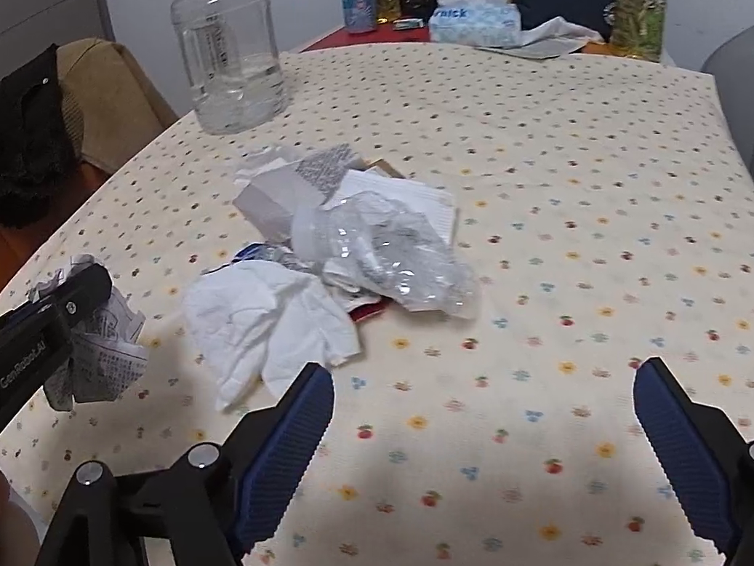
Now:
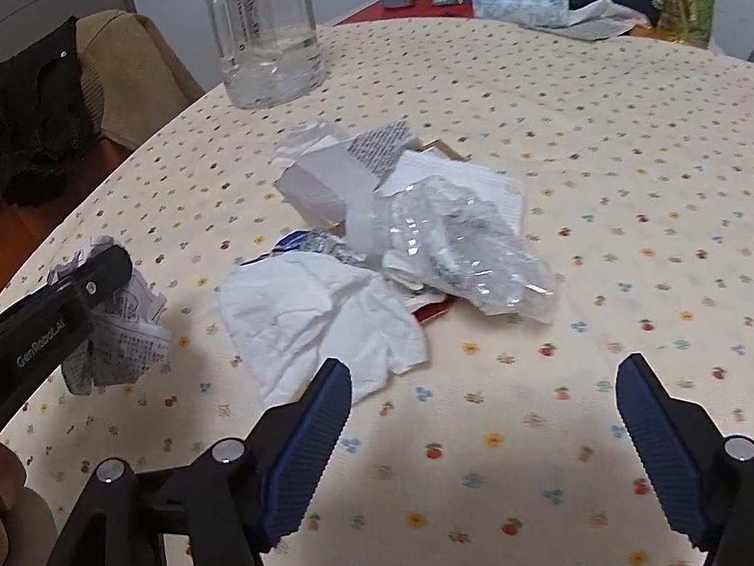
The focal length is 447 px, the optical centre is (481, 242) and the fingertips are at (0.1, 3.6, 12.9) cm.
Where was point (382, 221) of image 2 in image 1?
[321, 232]
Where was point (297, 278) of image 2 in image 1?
[248, 282]
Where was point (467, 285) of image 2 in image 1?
[389, 284]
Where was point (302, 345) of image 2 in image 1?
[252, 339]
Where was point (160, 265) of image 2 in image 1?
[135, 278]
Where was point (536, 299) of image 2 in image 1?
[454, 296]
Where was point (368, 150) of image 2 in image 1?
[313, 170]
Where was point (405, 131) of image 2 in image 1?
[348, 152]
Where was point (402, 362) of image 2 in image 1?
[338, 354]
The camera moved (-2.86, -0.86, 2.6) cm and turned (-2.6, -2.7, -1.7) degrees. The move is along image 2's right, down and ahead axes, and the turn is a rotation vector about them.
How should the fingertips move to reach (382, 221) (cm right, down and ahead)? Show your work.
Same point in image 1: (321, 232)
Lens distortion: too large to triangulate
Estimated depth ≈ 21.2 cm
Right of the camera = (x - centre x) × depth / focal length = (382 - 481) × 21.2 / 447 = -4.7 cm
Down from the camera = (y - centre y) × depth / focal length = (221 - 242) × 21.2 / 447 = -1.0 cm
From the fingertips = (right, down, depth) - fingertips = (-4.7, -1.0, 21.2) - (0.1, 3.6, 12.9) = (-4.8, -4.6, 8.3) cm
Between the fingers? no
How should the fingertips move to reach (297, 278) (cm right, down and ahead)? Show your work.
Same point in image 1: (248, 282)
Lens distortion: too large to triangulate
Estimated depth ≈ 19.4 cm
Right of the camera ≈ -8.5 cm
Down from the camera ≈ 1.6 cm
From the fingertips = (right, down, depth) - fingertips = (-8.5, 1.6, 19.4) - (0.1, 3.6, 12.9) = (-8.6, -2.0, 6.5) cm
Between the fingers? no
